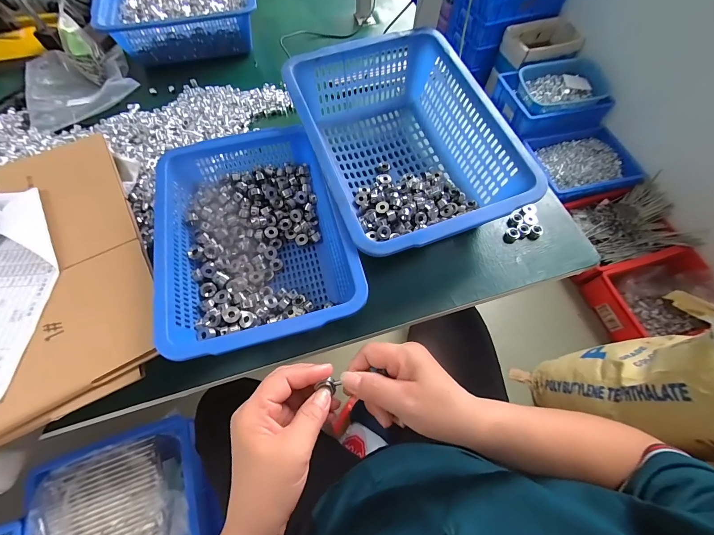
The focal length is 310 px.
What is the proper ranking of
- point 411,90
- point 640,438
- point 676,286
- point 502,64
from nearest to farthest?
point 640,438, point 411,90, point 676,286, point 502,64

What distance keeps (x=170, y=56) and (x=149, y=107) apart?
14.2 cm

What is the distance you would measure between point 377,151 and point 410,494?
0.502 meters

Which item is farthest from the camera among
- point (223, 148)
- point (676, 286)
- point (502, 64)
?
point (502, 64)

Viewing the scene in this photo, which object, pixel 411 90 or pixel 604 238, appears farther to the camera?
pixel 604 238

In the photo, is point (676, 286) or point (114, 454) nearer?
point (114, 454)

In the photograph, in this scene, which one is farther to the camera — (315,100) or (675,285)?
(675,285)

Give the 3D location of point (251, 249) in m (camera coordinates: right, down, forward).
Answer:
(-0.153, -0.026, 0.452)

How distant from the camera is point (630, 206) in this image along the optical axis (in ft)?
4.290

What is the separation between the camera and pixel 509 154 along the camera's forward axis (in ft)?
1.428

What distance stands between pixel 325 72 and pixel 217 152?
0.708ft

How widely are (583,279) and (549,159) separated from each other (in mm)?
603

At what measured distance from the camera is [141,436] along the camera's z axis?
66.7 centimetres

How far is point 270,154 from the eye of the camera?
1.594 ft

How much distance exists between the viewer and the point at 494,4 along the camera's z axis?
145.8 cm

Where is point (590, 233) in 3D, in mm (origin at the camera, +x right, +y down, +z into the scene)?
(959, -138, 1278)

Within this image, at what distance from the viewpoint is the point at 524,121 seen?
1400 mm

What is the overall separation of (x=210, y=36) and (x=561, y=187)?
138.0 centimetres

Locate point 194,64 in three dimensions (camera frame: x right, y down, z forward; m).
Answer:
(-0.368, -0.459, 0.702)

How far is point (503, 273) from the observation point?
1.503 feet

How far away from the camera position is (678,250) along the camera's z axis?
107.2 centimetres

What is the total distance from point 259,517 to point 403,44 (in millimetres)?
635

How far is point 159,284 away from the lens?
0.351 meters
